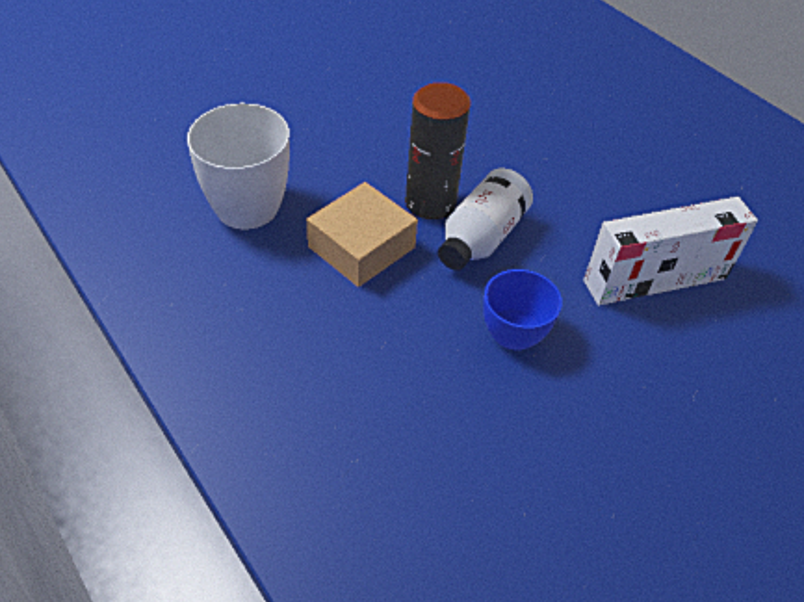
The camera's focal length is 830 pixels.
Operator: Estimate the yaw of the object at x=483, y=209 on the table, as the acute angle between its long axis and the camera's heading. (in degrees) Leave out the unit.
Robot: 29
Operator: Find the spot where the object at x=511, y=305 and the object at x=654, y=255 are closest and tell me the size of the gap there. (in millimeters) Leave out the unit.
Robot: 54
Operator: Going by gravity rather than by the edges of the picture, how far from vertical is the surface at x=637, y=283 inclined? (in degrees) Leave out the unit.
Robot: 0
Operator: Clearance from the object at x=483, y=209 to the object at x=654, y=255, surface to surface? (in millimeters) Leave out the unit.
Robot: 81
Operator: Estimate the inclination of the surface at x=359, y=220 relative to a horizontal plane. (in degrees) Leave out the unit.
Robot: 0
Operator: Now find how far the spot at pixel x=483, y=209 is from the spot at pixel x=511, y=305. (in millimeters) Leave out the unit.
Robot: 95
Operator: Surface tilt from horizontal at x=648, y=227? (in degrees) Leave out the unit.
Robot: 0
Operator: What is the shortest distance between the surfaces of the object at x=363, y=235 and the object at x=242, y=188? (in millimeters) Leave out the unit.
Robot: 43
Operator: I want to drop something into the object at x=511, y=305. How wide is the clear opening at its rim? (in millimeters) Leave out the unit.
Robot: 62
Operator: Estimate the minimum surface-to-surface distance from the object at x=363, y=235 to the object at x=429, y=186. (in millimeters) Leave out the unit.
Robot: 30
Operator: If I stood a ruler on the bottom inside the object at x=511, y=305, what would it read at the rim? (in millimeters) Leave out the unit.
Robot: 43
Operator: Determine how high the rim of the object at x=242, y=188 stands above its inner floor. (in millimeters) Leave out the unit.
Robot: 92
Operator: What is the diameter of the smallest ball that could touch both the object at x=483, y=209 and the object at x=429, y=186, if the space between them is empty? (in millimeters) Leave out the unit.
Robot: 14
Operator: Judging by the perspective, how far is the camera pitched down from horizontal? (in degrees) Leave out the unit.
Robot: 50
